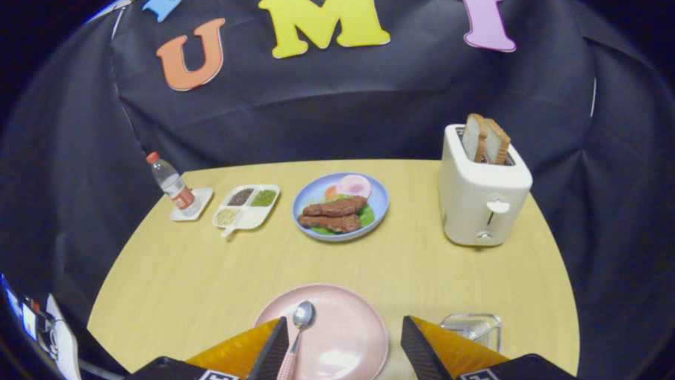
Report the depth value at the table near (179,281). 0.392 m
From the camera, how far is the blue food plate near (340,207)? 0.461 m
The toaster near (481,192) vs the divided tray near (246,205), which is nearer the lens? the toaster
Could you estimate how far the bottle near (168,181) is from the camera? 0.509 m
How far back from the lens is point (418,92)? 0.608 m
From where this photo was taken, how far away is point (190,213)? 0.557 m
